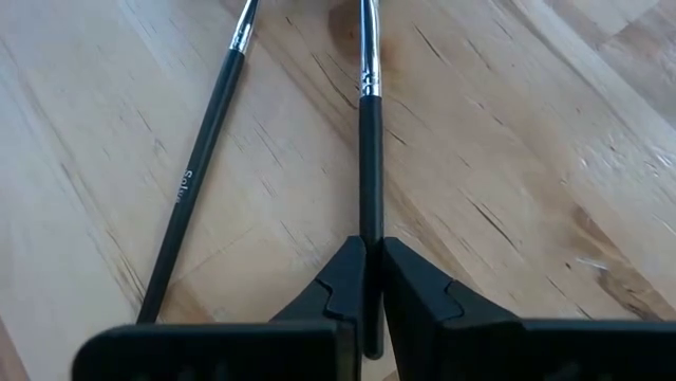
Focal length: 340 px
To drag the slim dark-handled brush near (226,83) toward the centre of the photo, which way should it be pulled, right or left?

right

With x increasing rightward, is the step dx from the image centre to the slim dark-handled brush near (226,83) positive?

no

